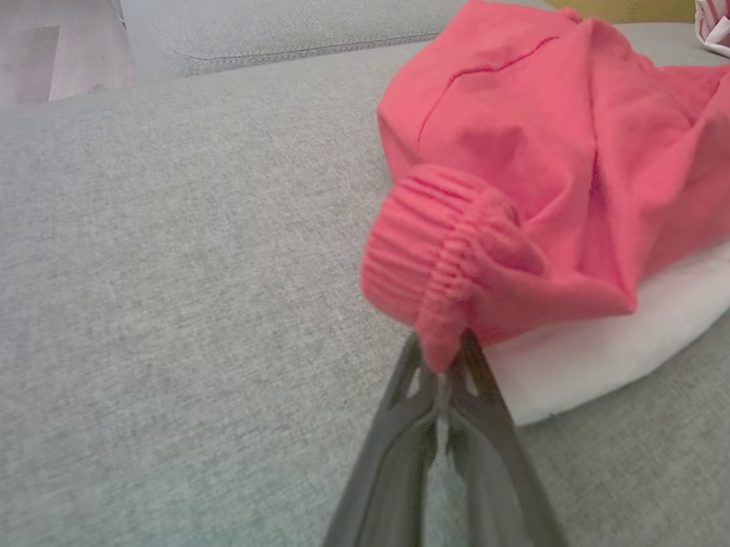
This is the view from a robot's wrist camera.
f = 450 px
**Question:** Which of these is closer to the viewer: the spot at pixel (313, 325) or the spot at pixel (581, 414)?
**Answer:** the spot at pixel (581, 414)

**Question:** What's the camera's distance to the spot at pixel (144, 503)? No need to be exact. Don't use digits.
**Answer:** ten centimetres

**Question:** In this image, which is closer: the spot at pixel (402, 93) or the spot at pixel (500, 281)?
**Answer:** the spot at pixel (500, 281)

**Question:** Can you tell how far the spot at pixel (293, 344) is from the camera? No need to be exact. Don't use digits.
**Answer:** thirteen centimetres

